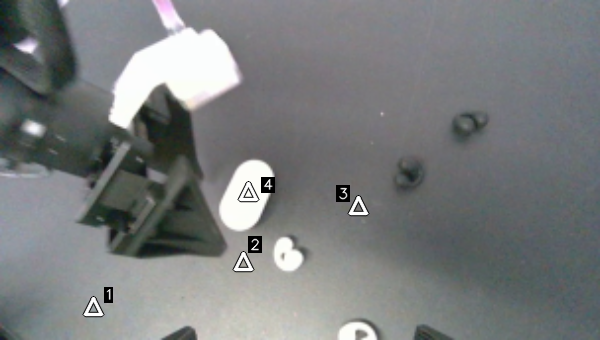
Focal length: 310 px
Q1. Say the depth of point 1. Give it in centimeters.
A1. 31.0

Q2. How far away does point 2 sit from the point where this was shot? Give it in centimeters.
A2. 28.0

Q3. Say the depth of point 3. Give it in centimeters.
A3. 26.7

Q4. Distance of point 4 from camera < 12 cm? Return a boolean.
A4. False

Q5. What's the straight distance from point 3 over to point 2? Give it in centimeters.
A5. 11.6

